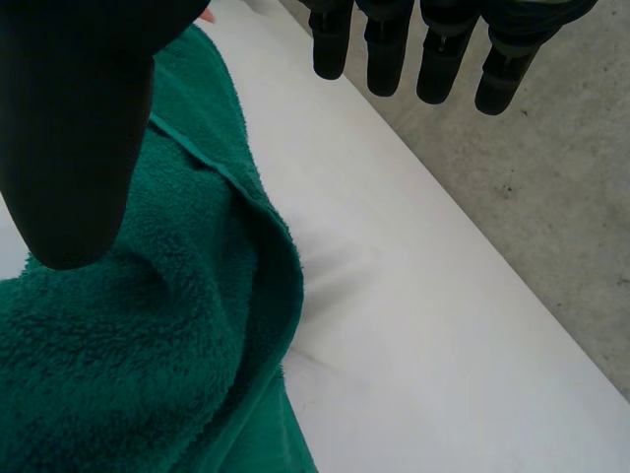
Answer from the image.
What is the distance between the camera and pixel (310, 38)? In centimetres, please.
Its depth is about 77.0 cm.
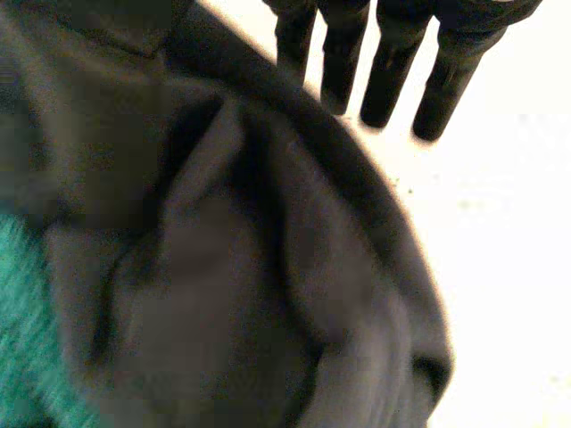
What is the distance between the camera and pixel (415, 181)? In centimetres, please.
Its depth is about 48.2 cm.
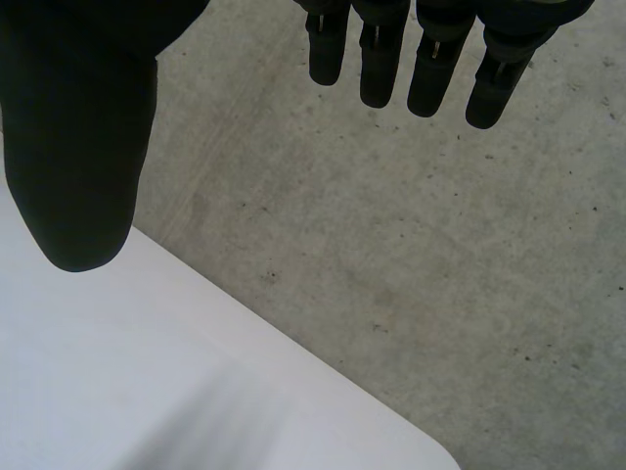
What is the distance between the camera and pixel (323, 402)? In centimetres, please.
Its depth is about 55.5 cm.
